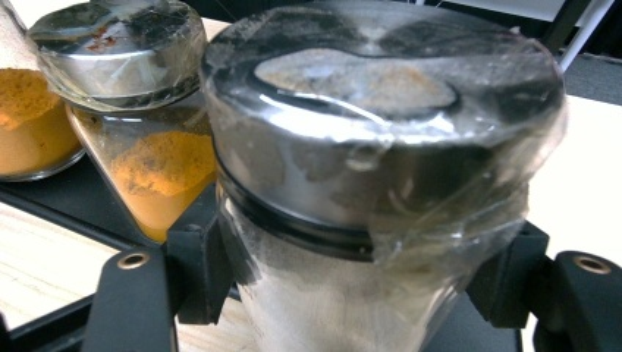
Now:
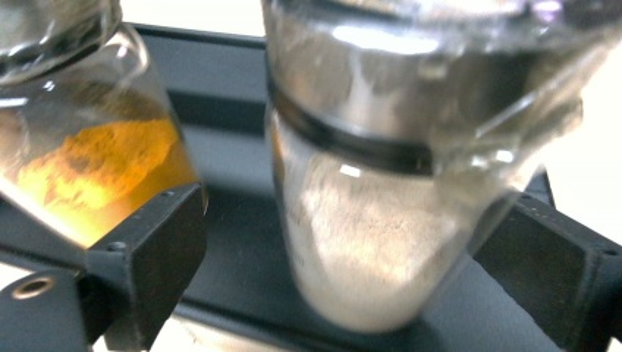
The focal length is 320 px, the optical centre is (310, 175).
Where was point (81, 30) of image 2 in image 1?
[193, 79]
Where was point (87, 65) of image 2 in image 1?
[188, 100]
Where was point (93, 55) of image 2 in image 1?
[194, 93]
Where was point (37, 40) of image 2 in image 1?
[169, 85]
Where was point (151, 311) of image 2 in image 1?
on the gripper
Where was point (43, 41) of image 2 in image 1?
[172, 86]
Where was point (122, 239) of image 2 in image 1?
[194, 222]
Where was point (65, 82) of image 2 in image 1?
[173, 110]
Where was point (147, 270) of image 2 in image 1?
on the gripper
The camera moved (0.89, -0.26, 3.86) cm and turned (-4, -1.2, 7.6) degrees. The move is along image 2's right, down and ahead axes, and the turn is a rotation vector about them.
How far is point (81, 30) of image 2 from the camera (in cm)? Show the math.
Same point in image 1: (193, 79)
Lens distortion: small
Without the rotation = (193, 79) rotated by (4, 1.2, -7.6) degrees = (185, 71)
Parallax in x = 185 − 81 = 104 px
Pixels from centre = 185 − 310 = -125 px
Depth = (focal length × move right − pixels from centre × move ahead) ÷ parallax = (320 × 0.89 − (-125) × 3.86) ÷ 104 = (284.8 − (-482.5)) ÷ 104 = 767.3 ÷ 104 = 7.4 cm
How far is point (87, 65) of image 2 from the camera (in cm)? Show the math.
Same point in image 1: (188, 100)
Lens distortion: small
Without the rotation = (188, 100) rotated by (4, 1.2, -7.6) degrees = (183, 93)
Parallax in x = 183 − 87 = 96 px
Pixels from centre = 183 − 310 = -127 px
Depth = (focal length × move right − pixels from centre × move ahead) ÷ parallax = (320 × 0.89 − (-127) × 3.86) ÷ 96 = (284.8 − (-490.22)) ÷ 96 = 775.02 ÷ 96 = 8.1 cm
